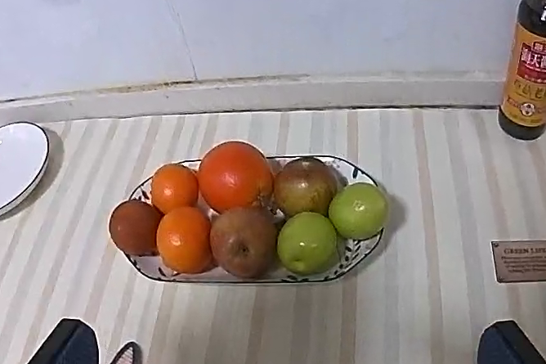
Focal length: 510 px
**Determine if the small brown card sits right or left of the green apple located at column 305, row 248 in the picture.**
right

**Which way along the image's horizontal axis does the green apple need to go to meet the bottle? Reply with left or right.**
right

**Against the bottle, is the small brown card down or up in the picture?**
down

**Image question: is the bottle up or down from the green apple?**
up

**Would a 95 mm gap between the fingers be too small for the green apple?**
no

